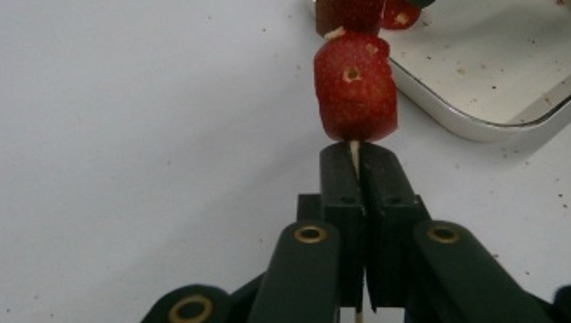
farther one between the spot at pixel 332,191 and the spot at pixel 271,223 - the spot at pixel 271,223
the thin wooden skewer at pixel 356,151 camera distance - 9.8 centimetres
the spot at pixel 554,85 to the spot at pixel 384,73 dist - 14.1 centimetres
